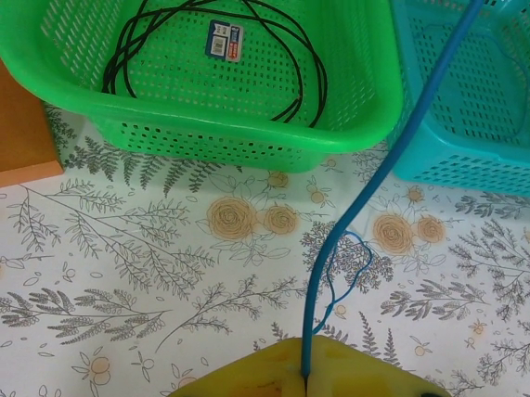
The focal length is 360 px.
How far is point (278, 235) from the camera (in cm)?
30.5
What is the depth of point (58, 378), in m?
0.225
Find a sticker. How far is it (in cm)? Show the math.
Position in the image: (226, 36)
Endpoints: (208, 38), (242, 44)
Span in pixels = sqrt((242 - 208)^2 + (44 - 38)^2) = 35 px
Real span ≈ 3.4 cm
Distance = focal length * real span / span in pixels = 360 * 3.4 / 35 = 35.0 cm
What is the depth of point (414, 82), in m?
0.268
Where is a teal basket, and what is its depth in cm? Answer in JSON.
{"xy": [508, 127], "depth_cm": 43.7}
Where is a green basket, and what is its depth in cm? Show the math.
Position in the image: (184, 124)
Endpoints: (23, 85), (401, 85)
Span in pixels = 401 - 23 = 378 px
Real span ≈ 24.2 cm
Distance = focal length * real span / span in pixels = 360 * 24.2 / 378 = 23.0 cm
